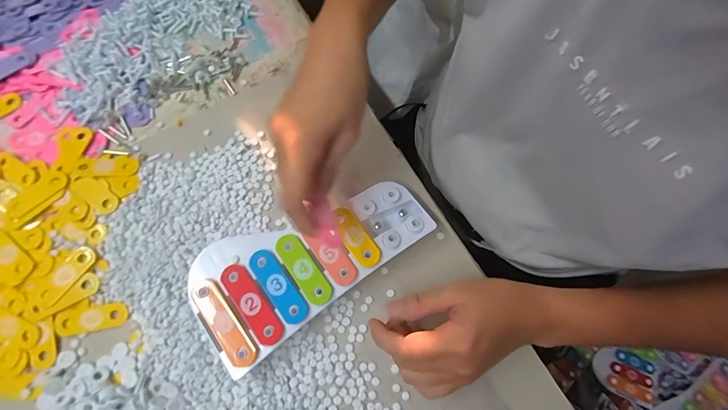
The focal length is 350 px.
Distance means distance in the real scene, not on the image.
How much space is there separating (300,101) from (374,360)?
24.4cm

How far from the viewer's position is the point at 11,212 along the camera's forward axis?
1.196 feet

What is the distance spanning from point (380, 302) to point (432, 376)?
8.9 centimetres

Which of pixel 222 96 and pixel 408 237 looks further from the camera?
pixel 222 96

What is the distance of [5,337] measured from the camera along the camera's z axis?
0.33 metres

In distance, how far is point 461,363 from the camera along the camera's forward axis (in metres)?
0.27

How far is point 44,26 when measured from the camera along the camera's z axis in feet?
1.45

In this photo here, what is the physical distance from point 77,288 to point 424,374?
13.28 inches

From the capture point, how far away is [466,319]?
0.27 metres

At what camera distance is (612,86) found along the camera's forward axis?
8.94 inches

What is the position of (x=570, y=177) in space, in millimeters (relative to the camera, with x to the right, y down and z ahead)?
(168, -23, 288)

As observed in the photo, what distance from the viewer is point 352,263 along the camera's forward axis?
331 mm

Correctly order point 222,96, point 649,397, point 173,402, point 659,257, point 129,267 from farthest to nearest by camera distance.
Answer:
point 649,397
point 222,96
point 129,267
point 173,402
point 659,257

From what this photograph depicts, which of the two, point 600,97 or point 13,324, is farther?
point 13,324

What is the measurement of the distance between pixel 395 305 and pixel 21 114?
480 mm

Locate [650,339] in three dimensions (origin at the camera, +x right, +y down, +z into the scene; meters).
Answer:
(0.253, 0.119, 0.313)

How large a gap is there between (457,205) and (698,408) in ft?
2.36

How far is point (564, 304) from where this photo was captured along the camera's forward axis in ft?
1.01

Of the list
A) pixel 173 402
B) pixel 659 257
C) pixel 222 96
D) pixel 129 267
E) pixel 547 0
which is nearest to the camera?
pixel 547 0

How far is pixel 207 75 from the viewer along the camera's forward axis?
0.43 metres

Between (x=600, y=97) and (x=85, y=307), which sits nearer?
(x=600, y=97)

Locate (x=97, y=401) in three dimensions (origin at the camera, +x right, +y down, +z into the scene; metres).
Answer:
(-0.235, 0.173, 0.312)

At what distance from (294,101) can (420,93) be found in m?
0.36
